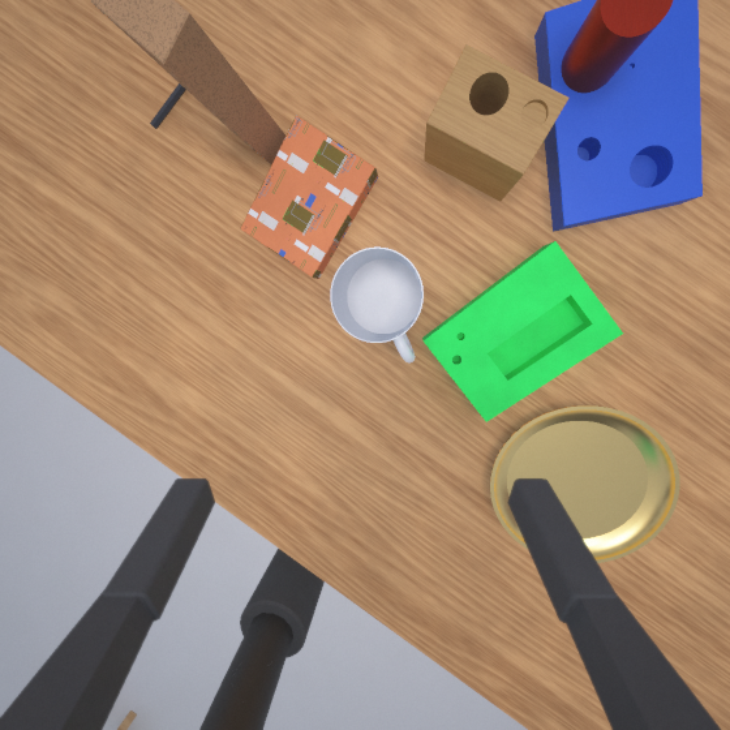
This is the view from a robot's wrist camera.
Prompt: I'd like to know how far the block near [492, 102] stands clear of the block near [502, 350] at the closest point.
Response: 2.3 inches

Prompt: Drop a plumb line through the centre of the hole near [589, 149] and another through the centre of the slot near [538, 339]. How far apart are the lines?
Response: 6.3 inches

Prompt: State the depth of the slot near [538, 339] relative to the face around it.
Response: 0.6 inches

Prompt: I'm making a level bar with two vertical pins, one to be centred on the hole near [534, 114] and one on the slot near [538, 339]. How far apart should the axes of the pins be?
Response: 6.6 inches

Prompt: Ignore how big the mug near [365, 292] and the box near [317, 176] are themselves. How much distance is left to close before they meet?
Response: 1.1 inches

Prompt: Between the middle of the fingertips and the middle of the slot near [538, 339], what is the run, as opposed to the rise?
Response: 5.0 inches

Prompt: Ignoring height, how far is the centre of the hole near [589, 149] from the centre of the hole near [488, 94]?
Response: 3.6 inches

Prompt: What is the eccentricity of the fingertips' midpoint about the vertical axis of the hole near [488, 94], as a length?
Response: 8.2 inches

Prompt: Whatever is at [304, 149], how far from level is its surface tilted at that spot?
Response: 0°

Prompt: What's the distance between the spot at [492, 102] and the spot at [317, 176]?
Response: 6.2 inches

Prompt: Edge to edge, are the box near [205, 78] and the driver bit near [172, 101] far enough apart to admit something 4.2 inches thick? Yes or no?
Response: no

